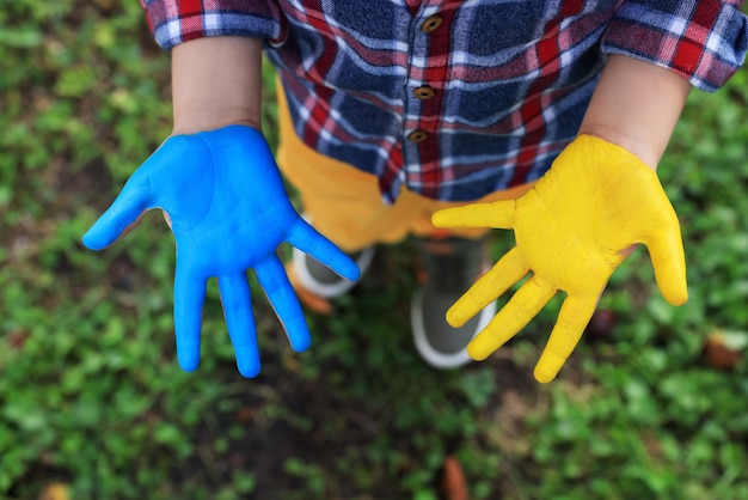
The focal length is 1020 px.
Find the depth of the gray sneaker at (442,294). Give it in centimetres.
roughly 85.7 centimetres
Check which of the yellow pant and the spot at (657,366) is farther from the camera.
the spot at (657,366)
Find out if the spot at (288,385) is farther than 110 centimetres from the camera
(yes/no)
no
